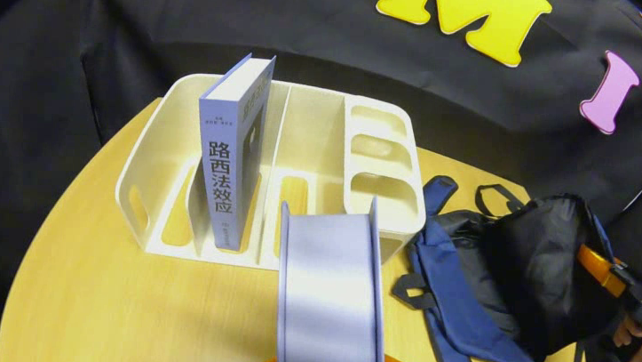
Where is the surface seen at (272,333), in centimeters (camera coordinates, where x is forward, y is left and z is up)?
(27.0, 5.9, -19.2)

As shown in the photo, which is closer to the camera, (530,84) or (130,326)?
(130,326)

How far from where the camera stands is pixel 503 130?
0.608 meters

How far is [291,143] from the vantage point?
18.02 inches

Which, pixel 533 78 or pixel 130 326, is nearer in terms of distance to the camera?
pixel 130 326

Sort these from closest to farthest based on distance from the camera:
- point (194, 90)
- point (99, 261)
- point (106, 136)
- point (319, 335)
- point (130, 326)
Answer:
1. point (319, 335)
2. point (130, 326)
3. point (99, 261)
4. point (194, 90)
5. point (106, 136)

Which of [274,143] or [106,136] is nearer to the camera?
[274,143]

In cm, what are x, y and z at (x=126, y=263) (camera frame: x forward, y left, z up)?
(28.8, 25.6, -10.5)

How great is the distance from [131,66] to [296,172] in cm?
56.4

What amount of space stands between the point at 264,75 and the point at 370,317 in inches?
11.03

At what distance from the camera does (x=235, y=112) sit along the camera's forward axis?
8.28 inches

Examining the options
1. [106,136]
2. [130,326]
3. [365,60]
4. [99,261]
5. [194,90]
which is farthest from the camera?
[106,136]

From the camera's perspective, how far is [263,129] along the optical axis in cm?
39.9

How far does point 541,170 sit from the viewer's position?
66.7 centimetres

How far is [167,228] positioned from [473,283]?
49.3cm

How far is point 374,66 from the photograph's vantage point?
0.552 m

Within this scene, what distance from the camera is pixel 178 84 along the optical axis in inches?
13.49

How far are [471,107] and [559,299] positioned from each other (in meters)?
0.502

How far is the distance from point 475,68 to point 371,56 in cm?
23.4

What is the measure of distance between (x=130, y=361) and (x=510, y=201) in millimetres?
872

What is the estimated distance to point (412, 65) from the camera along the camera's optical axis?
54.2 centimetres

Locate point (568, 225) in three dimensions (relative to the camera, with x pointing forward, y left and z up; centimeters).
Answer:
(32.1, -40.1, -5.3)

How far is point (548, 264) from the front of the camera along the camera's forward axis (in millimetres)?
323
